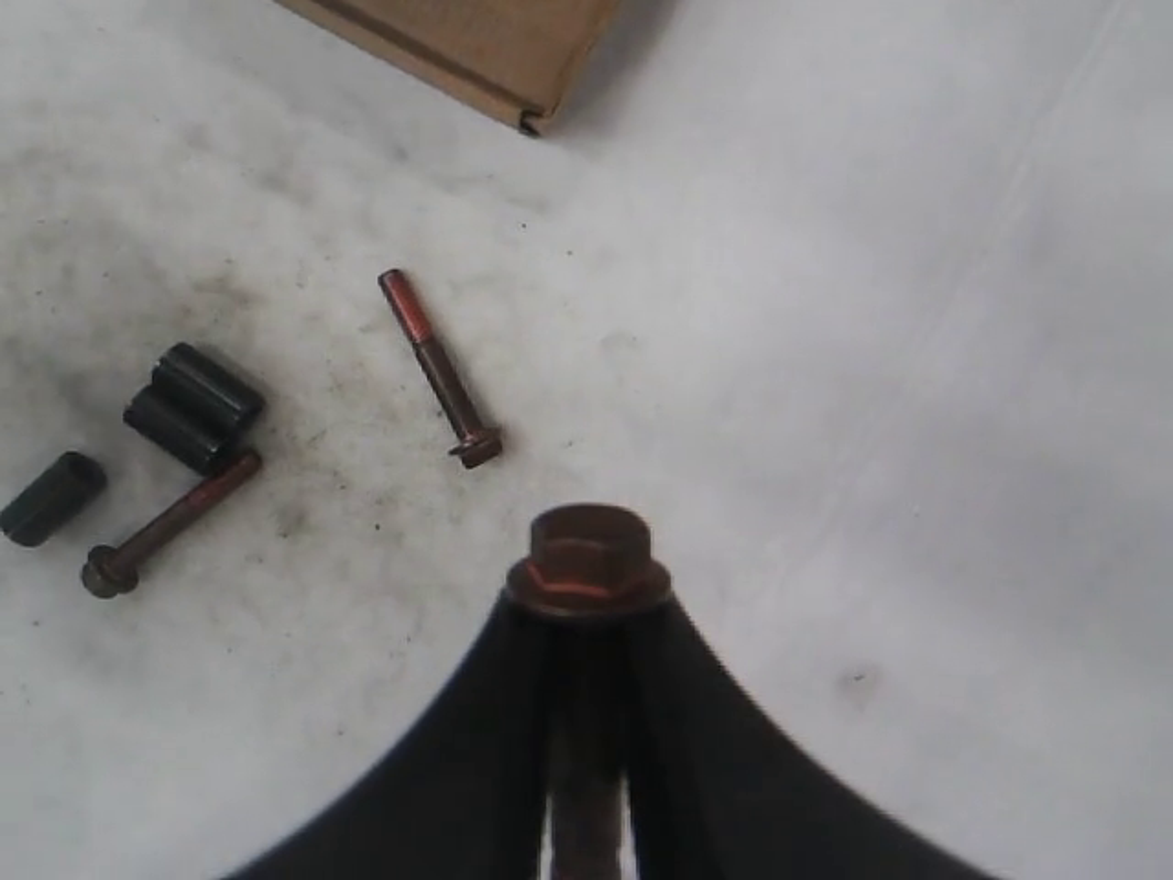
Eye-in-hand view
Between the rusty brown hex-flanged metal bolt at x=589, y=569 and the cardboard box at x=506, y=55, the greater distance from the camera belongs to the cardboard box.
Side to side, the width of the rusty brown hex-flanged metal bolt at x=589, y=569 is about 1.7 cm.
